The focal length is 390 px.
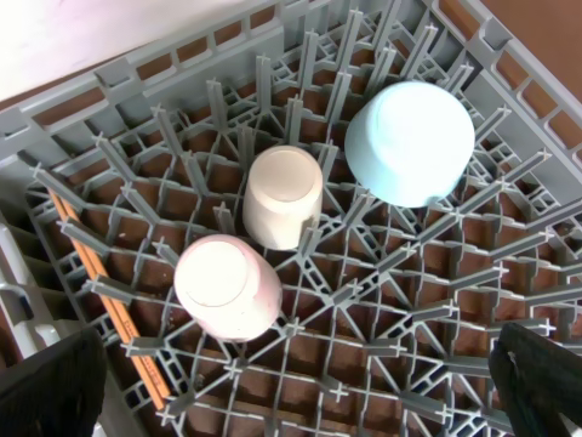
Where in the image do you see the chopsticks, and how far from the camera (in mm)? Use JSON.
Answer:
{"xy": [121, 321], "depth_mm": 343}

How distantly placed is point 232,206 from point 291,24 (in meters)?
0.203

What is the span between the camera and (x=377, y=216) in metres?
0.400

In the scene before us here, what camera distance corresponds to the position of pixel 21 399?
0.222 ft

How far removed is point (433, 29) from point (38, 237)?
1.392ft

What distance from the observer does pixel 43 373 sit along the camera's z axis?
2.89 inches

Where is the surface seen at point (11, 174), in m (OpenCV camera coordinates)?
(-0.256, -0.041, 0.359)

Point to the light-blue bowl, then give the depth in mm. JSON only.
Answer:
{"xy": [408, 140], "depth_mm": 333}

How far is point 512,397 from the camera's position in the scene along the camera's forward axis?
8.8cm

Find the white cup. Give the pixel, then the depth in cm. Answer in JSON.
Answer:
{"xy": [281, 196], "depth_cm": 29.7}

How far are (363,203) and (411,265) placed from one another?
0.084 metres

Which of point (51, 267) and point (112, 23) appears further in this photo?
point (112, 23)

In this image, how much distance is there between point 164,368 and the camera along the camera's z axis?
34.1cm

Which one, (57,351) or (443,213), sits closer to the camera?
(57,351)

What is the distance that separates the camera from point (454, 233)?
392 millimetres

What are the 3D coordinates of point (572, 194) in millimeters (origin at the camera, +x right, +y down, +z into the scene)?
(279, -23, 385)

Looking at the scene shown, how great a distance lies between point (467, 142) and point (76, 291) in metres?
0.374

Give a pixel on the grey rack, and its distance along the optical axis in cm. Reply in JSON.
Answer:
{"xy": [18, 159], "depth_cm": 35.4}

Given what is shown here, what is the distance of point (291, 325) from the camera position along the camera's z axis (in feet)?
1.156

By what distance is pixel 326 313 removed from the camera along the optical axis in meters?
0.370

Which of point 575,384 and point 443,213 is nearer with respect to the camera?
point 575,384

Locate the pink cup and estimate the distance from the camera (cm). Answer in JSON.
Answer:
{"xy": [226, 285], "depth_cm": 25.2}
